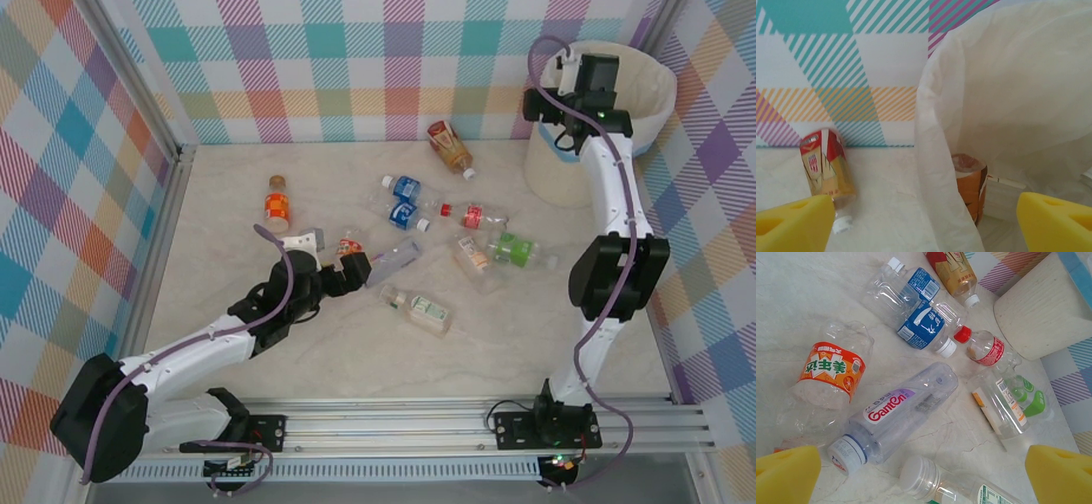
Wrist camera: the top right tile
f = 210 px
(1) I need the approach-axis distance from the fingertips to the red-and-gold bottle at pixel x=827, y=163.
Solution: 220 mm from the fingertips.
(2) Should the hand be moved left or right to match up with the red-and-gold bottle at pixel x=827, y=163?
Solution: Left.
